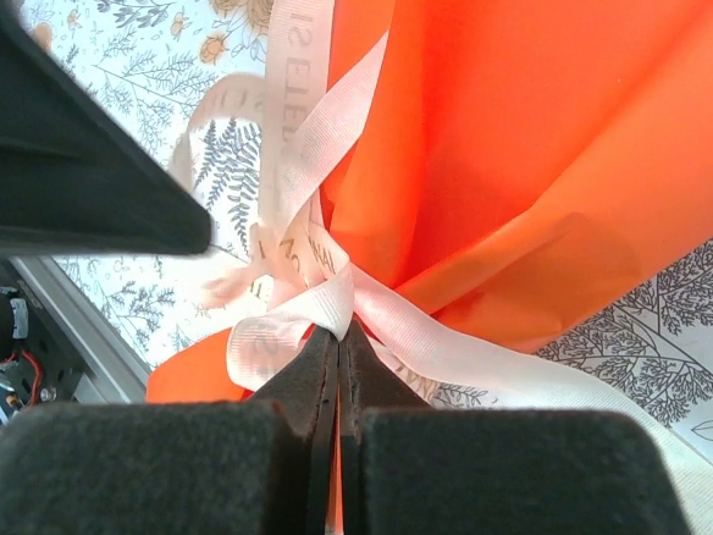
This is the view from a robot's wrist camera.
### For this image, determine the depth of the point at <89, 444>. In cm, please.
3.2 centimetres, roughly.

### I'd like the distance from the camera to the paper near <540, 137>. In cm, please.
16.2 centimetres, roughly.

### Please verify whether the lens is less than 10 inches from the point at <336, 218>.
yep

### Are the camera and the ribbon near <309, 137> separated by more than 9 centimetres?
yep

